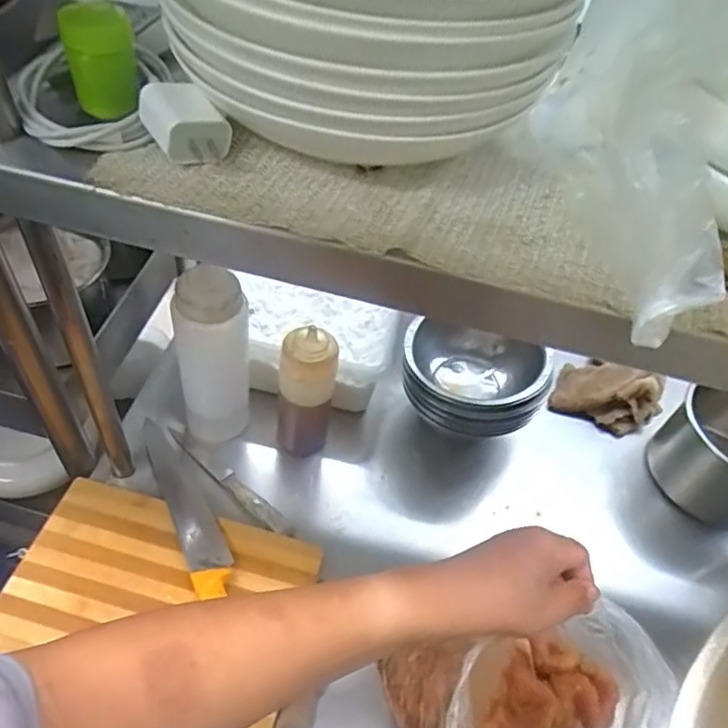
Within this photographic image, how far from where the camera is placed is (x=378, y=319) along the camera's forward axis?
0.84 meters

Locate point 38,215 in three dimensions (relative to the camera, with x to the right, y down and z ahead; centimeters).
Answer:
(-21.1, -9.4, 39.0)

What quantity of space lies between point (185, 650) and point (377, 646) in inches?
4.47

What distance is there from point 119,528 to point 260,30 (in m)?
0.50

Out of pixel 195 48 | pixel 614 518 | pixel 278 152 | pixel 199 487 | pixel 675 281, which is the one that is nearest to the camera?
pixel 675 281

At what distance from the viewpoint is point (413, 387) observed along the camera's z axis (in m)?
0.71

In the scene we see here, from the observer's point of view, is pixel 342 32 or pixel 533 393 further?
pixel 533 393

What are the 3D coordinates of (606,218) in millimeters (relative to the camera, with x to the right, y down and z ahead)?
(144, -83, 382)

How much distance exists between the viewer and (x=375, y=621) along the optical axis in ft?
1.12

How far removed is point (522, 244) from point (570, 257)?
0.03 m

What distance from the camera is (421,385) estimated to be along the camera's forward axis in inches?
27.72

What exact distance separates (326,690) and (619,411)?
0.53 m

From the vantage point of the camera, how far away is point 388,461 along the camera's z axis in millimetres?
782

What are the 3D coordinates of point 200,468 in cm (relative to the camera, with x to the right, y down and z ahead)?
(-19.5, 12.6, 69.5)

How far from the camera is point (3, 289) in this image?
18.74 inches

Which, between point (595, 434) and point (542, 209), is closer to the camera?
point (542, 209)

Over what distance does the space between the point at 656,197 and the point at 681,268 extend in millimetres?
42

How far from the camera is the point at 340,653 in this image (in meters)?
0.34

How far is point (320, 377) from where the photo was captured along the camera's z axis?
0.64 metres

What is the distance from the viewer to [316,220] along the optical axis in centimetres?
37.2

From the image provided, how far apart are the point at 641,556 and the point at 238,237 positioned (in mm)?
660

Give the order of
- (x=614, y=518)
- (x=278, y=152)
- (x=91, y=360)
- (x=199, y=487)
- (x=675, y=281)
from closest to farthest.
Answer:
(x=675, y=281) → (x=278, y=152) → (x=91, y=360) → (x=199, y=487) → (x=614, y=518)

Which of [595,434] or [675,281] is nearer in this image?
[675,281]
